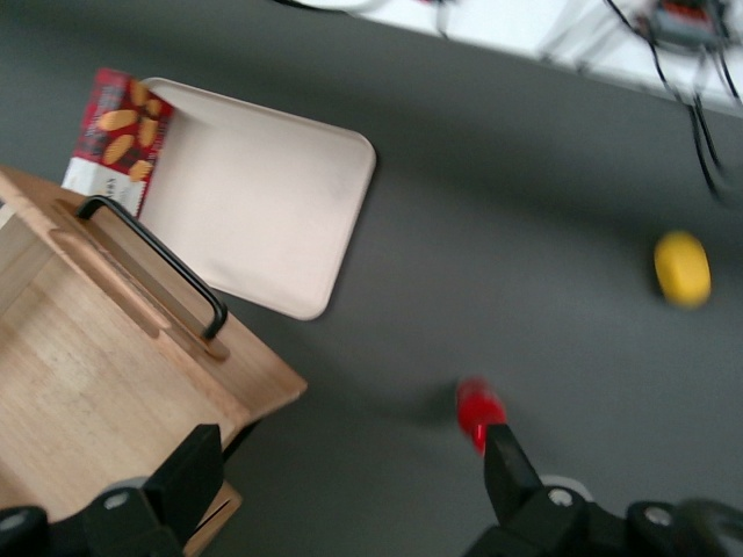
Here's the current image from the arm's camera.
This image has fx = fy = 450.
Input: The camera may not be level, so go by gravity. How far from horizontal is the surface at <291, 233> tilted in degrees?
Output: 1
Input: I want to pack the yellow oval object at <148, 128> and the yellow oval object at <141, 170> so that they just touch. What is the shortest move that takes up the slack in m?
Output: 0.020
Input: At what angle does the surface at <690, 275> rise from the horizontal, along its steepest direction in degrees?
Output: 3
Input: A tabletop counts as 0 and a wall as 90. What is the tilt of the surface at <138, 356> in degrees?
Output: 6
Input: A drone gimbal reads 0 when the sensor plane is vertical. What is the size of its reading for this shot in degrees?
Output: 82
